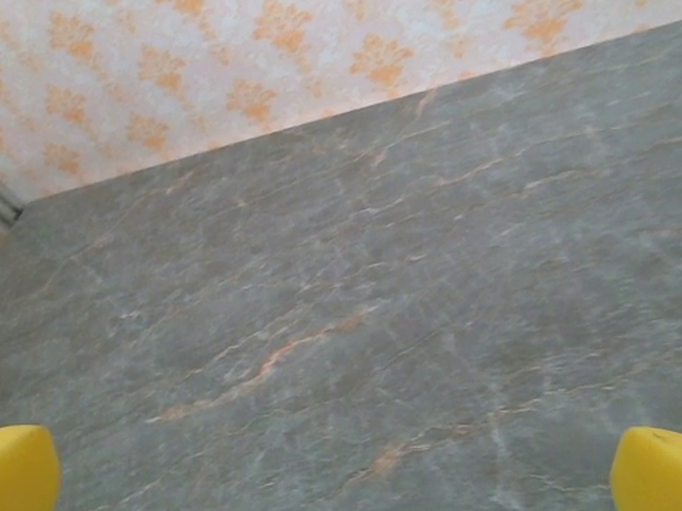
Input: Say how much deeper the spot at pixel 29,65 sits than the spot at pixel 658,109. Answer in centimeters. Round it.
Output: 20
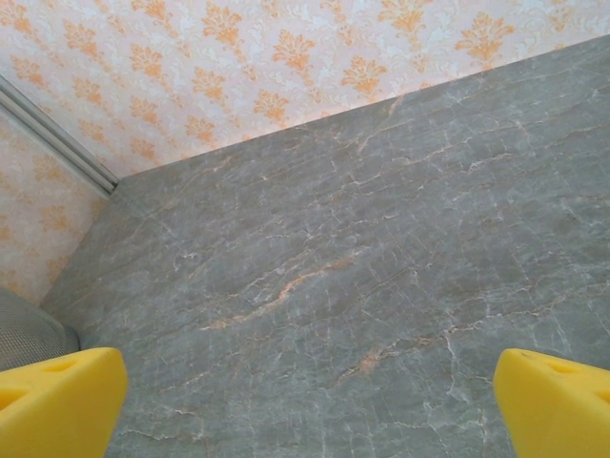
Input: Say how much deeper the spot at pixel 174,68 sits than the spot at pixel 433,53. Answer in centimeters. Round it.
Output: 9
